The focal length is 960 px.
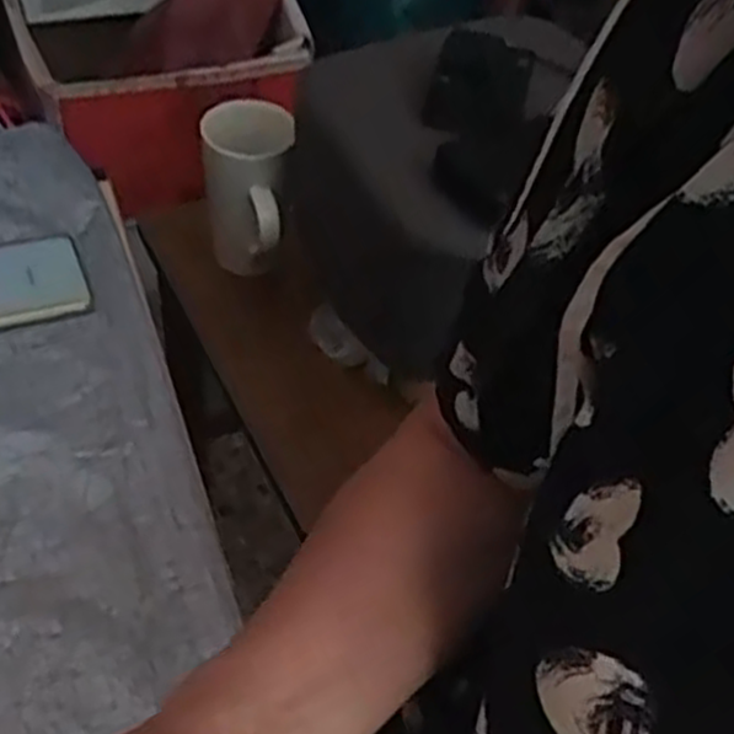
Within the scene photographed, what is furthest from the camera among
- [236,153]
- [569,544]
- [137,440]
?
[236,153]

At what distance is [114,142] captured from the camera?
1.138m

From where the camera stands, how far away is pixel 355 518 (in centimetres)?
39.1

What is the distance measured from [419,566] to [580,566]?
10.3 centimetres

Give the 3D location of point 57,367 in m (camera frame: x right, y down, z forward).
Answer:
(-0.192, 0.000, 0.585)

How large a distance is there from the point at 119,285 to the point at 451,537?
343mm

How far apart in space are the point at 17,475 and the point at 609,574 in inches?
14.32

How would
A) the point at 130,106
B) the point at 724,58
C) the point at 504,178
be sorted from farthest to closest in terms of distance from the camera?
the point at 130,106 > the point at 504,178 > the point at 724,58

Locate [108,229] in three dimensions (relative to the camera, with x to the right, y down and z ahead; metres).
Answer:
(-0.185, -0.098, 0.685)

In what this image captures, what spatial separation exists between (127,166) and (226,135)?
1.103 ft

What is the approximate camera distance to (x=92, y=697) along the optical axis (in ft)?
1.457

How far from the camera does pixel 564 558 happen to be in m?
0.293

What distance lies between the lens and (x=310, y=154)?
87.4 cm

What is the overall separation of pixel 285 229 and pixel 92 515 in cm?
44.4

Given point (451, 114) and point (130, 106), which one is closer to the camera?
point (451, 114)

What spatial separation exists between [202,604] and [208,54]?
1129 millimetres

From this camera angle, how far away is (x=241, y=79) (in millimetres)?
1285

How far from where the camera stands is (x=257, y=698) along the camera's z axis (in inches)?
12.10

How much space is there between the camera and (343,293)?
0.881 m

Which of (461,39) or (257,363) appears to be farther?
(257,363)

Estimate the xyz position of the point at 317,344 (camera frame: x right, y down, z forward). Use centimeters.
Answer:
(-4.6, -2.0, 88.6)

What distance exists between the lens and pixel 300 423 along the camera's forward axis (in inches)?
33.28
